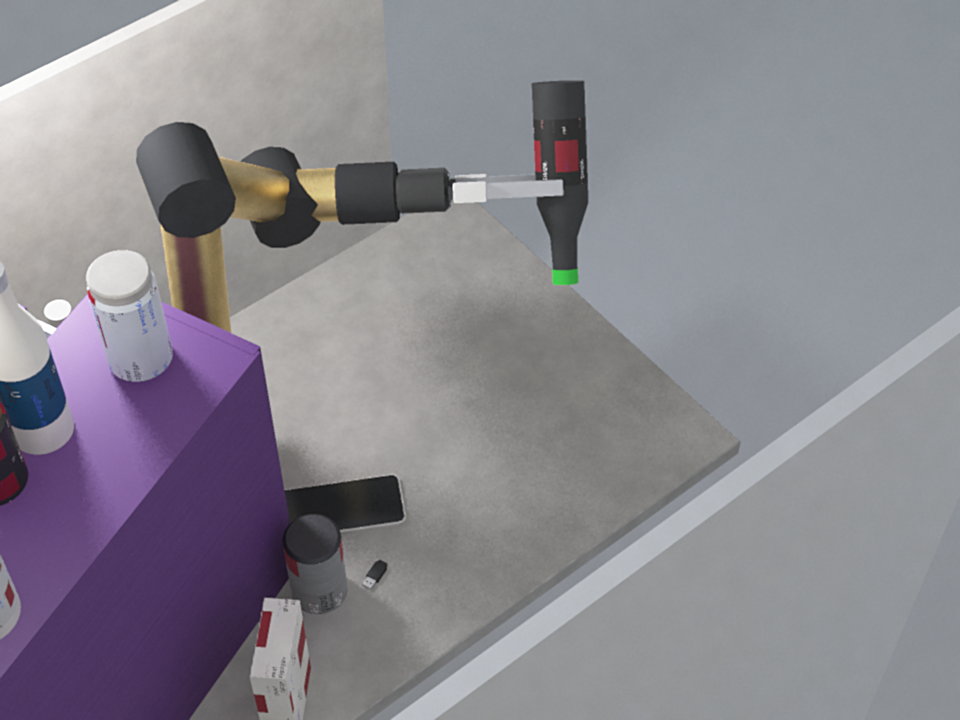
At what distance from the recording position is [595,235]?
3.243 meters

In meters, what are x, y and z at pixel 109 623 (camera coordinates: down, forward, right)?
(0.251, 1.574, -0.353)

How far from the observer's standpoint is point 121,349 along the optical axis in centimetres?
157.2

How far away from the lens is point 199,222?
1658 millimetres

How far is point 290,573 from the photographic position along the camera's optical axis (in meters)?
1.884

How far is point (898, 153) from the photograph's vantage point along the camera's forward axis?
338.2cm

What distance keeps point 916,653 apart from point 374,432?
1.101 metres

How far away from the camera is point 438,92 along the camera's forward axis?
3.489 meters

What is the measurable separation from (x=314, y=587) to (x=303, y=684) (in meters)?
0.111

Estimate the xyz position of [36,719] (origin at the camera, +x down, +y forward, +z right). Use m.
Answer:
(0.330, 1.515, -0.407)

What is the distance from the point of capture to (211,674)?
6.106ft

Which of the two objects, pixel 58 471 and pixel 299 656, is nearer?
pixel 58 471

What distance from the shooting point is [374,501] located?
202.2 cm

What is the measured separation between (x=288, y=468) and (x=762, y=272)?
1403mm

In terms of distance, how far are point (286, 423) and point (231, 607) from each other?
331 millimetres

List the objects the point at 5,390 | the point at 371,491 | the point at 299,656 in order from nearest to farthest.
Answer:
the point at 5,390, the point at 299,656, the point at 371,491

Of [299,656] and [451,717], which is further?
[299,656]
